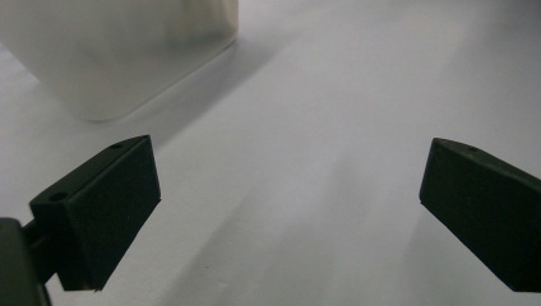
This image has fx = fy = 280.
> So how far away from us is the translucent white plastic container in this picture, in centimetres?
13.9 centimetres
